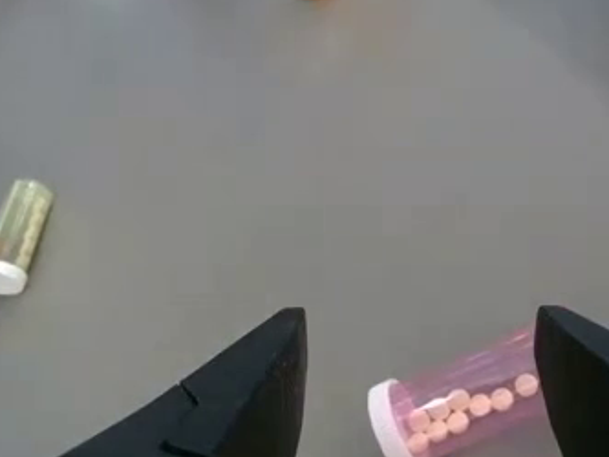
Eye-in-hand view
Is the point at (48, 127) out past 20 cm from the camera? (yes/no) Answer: yes
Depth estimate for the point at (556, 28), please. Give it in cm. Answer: approx. 22.5 cm
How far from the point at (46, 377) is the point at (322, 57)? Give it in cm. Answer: approx. 20.6 cm
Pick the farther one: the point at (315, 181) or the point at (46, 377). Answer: the point at (46, 377)
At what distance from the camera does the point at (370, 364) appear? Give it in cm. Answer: approx. 20.5 cm
